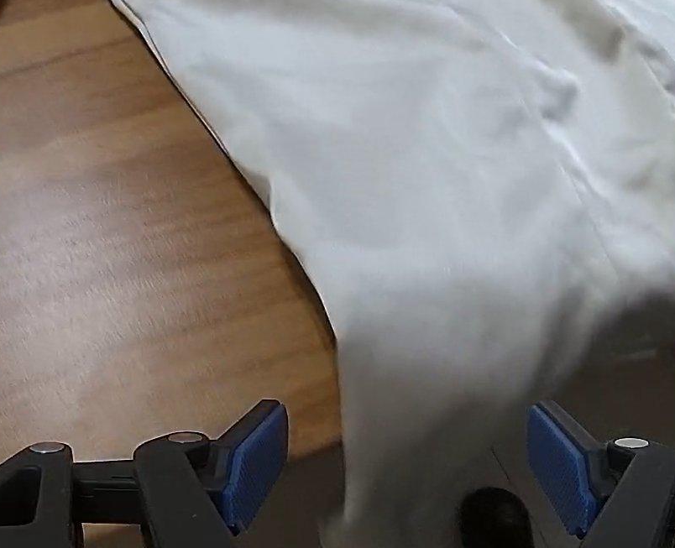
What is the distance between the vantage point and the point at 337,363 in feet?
0.631

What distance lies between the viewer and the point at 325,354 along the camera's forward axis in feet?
0.634

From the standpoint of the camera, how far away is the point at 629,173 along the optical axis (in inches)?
10.11

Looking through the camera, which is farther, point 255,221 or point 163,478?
point 255,221

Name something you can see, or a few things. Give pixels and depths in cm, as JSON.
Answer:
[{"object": "brown wooden table", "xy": [24, 221], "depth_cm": 19.4}]

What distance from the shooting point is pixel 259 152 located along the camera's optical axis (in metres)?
0.217

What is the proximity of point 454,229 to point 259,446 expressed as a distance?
125mm

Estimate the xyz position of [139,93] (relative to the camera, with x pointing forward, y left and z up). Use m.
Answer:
(0.228, 0.078, 0.069)

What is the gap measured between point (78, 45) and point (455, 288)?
0.595ft

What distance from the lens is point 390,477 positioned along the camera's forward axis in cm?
18.9

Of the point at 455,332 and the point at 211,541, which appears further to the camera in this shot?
the point at 455,332

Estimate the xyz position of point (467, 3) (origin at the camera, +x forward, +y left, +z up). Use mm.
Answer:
(291, -63, 137)

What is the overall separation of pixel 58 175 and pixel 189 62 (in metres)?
0.069

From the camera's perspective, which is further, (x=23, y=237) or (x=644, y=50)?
(x=644, y=50)

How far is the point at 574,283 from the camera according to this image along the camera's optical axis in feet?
0.718

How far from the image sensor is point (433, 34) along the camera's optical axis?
0.273m

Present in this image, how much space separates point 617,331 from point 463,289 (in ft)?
0.239

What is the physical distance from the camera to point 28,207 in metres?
0.197
